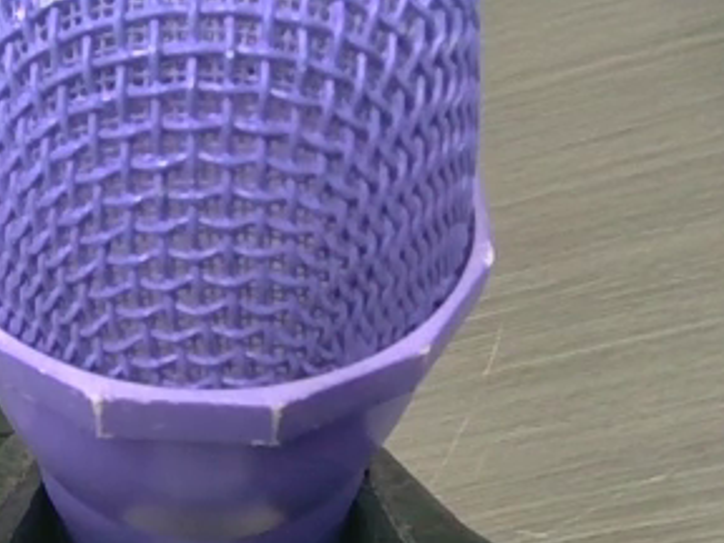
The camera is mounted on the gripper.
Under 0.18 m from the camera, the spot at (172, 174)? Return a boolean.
true
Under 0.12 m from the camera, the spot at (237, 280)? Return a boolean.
true
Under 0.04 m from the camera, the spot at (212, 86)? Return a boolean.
false
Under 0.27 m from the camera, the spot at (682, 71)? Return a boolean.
false
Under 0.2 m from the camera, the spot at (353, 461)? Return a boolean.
true
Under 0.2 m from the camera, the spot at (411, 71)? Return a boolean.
true
